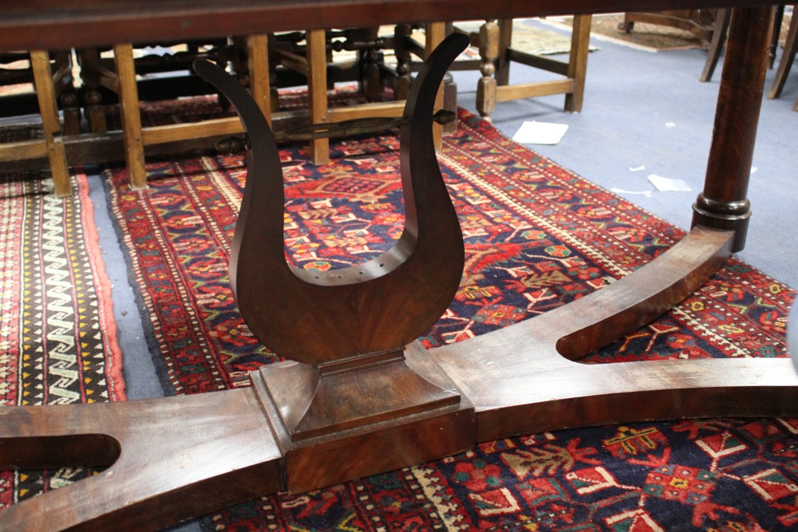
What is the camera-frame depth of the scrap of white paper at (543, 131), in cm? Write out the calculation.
Opposite edges: (516, 131), (564, 134)
Physical size across the line of sight ≈ 18.8 cm
Size in the image = √((564 − 516)² + (134 − 131)²) = 48 px
Focal length ≈ 820 px
Distance from the camera = focal length × physical size / size in the image = 820 × 18.8 / 48 = 321.2 cm
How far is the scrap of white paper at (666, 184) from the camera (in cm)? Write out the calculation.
Opposite edges: (648, 180), (690, 188)
Physical size across the line of sight ≈ 13.5 cm
Size in the image = √((690 − 648)² + (188 − 180)²) = 43 px
Distance from the camera = focal length × physical size / size in the image = 820 × 13.5 / 43 = 257.4 cm
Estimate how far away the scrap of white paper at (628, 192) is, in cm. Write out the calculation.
Opposite edges: (610, 191), (652, 194)
Physical size across the line of sight ≈ 12.7 cm
Size in the image = √((652 − 610)² + (194 − 191)²) = 42 px
Distance from the camera = focal length × physical size / size in the image = 820 × 12.7 / 42 = 248.0 cm
